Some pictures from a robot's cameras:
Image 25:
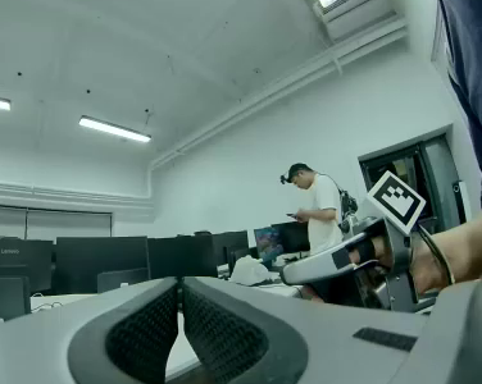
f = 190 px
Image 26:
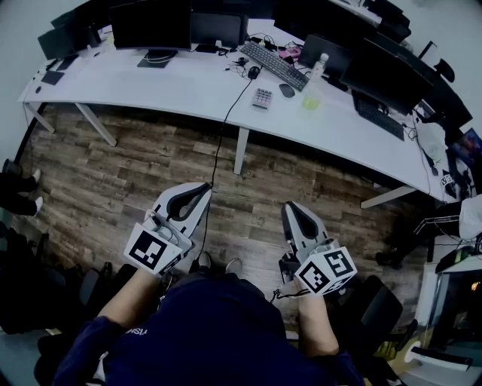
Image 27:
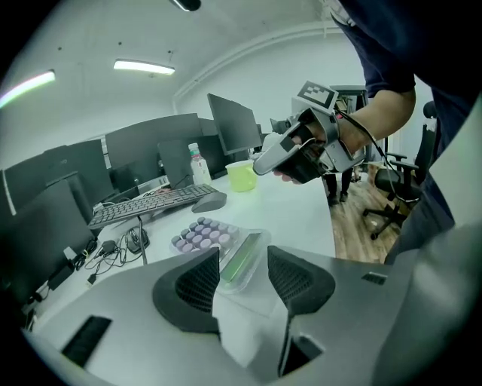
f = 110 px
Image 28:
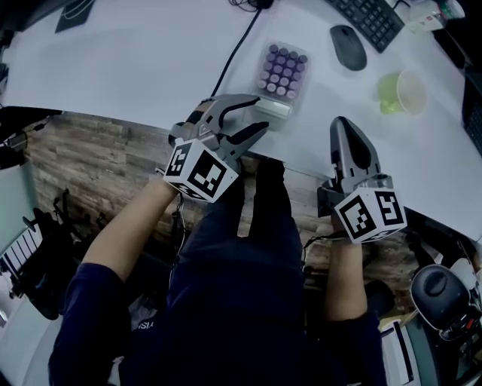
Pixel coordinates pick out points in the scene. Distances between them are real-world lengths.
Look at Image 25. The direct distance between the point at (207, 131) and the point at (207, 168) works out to 2.2 ft.
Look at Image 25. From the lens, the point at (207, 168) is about 11.2 ft away.
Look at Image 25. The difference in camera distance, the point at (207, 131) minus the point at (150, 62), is 3.6 ft.
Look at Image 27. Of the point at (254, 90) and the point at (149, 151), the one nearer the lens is the point at (149, 151).
